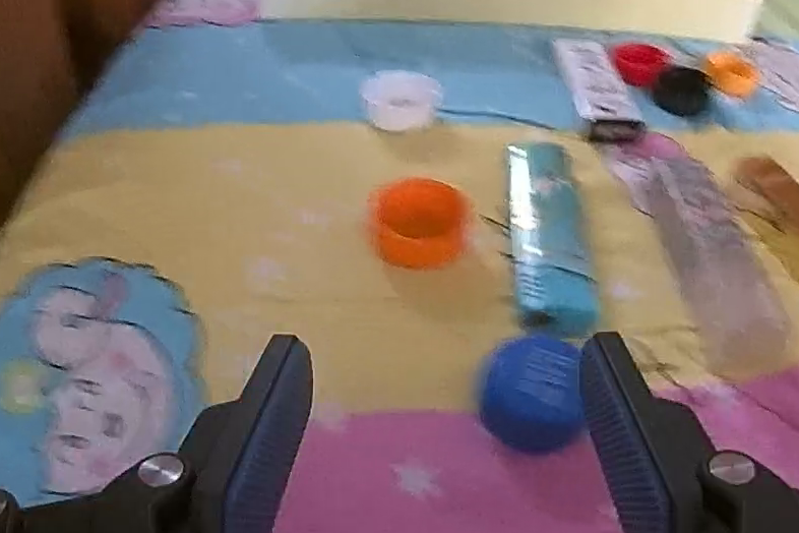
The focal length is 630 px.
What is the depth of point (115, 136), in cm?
22.7
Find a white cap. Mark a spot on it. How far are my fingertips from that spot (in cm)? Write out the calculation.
Where the fingertips would meet: at (448, 348), depth ≈ 13.1 cm
White cap: at (402, 99), depth ≈ 24.6 cm
Forward = object depth - fingertip depth = 24.6 - 13.1 = 11.5 cm
Right of the fingertips ≈ -1.8 cm
Down from the fingertips ≈ -6.9 cm
Total distance = sqrt(forward^2 + right^2 + down^2) = sqrt(11.5^2 + (-1.8)^2 + (-6.9)^2) = 13.5 cm
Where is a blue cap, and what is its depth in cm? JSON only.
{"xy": [532, 392], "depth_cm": 13.7}
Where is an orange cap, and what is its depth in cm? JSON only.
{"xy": [420, 224], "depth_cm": 19.5}
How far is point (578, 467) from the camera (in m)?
0.136
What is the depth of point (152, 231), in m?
0.187
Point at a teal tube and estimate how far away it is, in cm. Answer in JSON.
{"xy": [549, 239], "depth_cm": 18.5}
